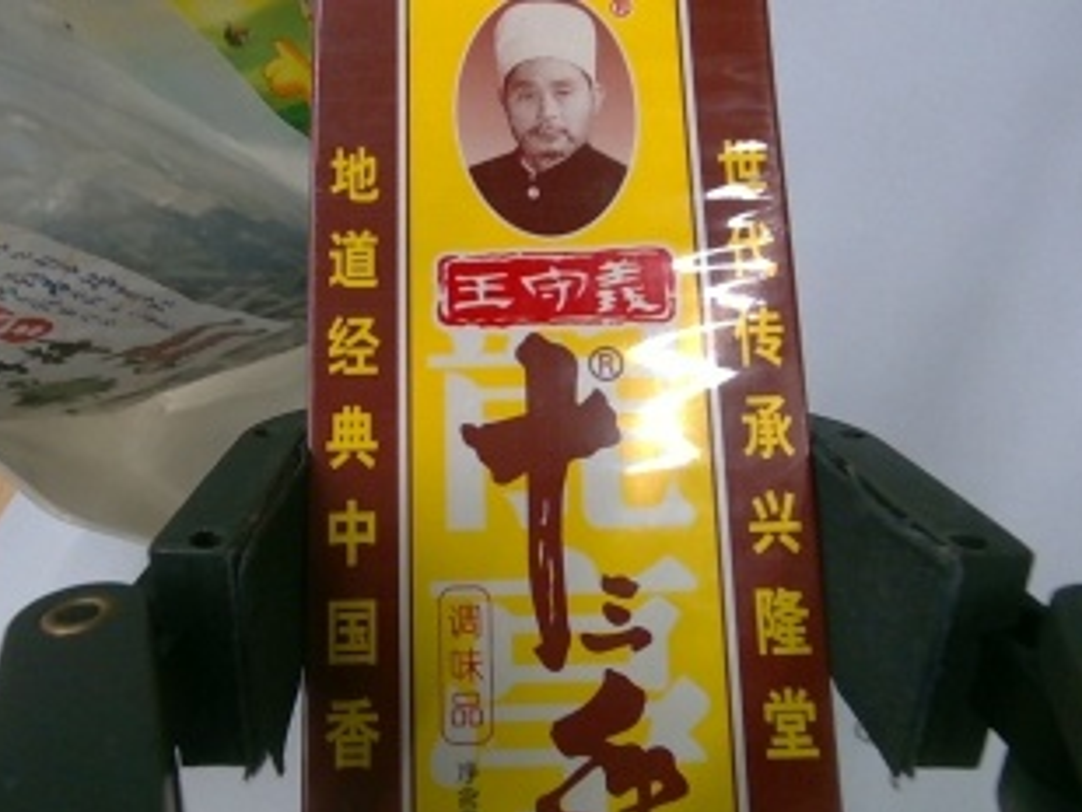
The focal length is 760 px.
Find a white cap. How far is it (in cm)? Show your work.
Pixel: (569, 40)
Edge pixels: (495, 40), (593, 40)
Apparent size = 593 - 495 = 98 px
True size ~ 1.1 cm
Depth = focal length * true size / apparent size = 760 * 1.1 / 98 = 8.5 cm
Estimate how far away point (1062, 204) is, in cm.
21.3
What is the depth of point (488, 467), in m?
0.078
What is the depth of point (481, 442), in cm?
7.9
